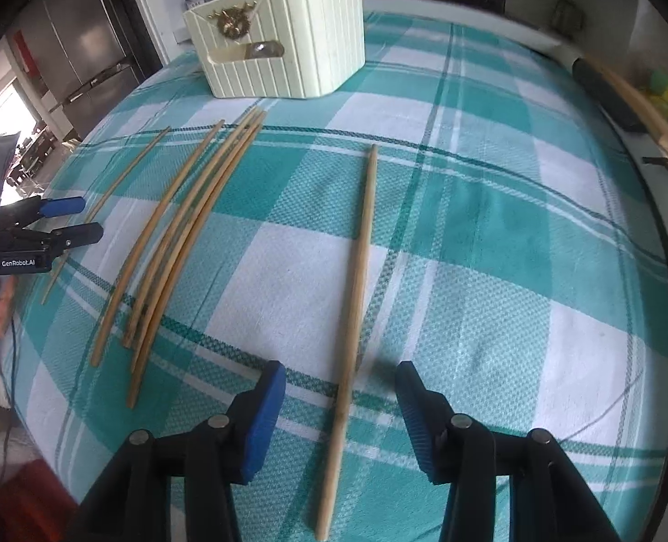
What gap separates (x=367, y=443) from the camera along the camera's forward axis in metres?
0.11

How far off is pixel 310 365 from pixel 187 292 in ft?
0.28

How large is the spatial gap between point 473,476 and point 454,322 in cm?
8.6

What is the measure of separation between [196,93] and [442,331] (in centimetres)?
39.6

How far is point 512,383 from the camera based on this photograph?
0.359 ft

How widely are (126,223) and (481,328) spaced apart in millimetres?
265

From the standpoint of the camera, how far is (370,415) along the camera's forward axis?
0.11m

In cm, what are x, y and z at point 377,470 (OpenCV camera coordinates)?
(1.9, 8.7, 9.9)

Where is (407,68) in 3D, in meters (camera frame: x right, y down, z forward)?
(0.084, -0.240, 0.260)

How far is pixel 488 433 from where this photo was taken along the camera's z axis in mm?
63

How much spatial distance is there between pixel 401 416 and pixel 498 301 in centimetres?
7.7

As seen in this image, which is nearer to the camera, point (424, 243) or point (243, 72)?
point (424, 243)

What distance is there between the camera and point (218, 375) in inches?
4.97

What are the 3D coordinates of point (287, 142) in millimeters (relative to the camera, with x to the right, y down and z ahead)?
(-36, -102, 203)

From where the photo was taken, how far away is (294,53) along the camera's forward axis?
0.619 ft

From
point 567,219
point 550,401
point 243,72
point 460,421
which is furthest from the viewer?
point 243,72

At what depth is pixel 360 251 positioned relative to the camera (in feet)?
0.49

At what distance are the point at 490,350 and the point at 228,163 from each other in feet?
0.70

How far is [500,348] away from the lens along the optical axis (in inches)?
4.64

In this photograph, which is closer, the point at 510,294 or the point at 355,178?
the point at 510,294

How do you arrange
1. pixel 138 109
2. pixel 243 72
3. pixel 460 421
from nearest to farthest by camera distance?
pixel 460 421
pixel 243 72
pixel 138 109

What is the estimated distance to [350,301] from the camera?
0.14 metres

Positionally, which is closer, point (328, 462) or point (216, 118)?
point (328, 462)
